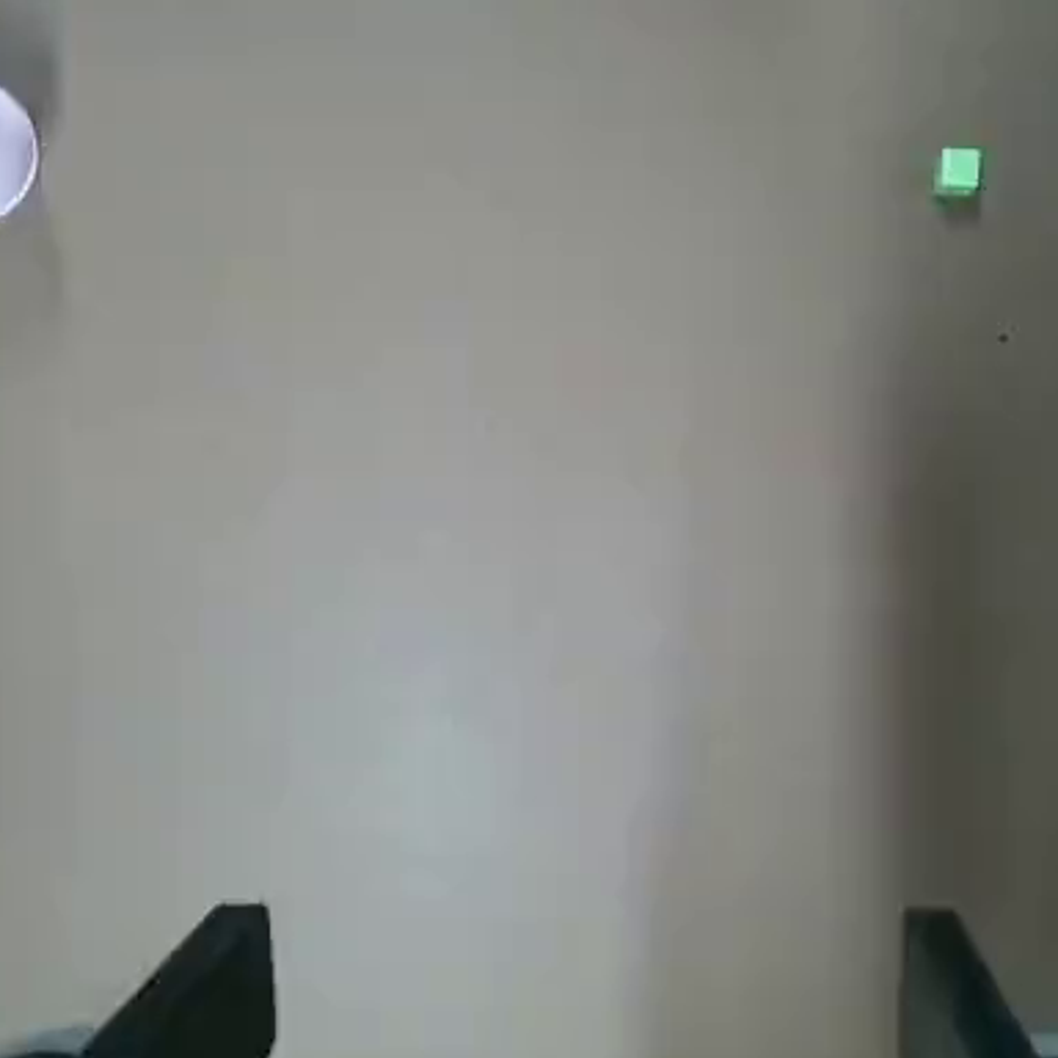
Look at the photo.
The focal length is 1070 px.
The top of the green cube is 2 centimeters above the table.
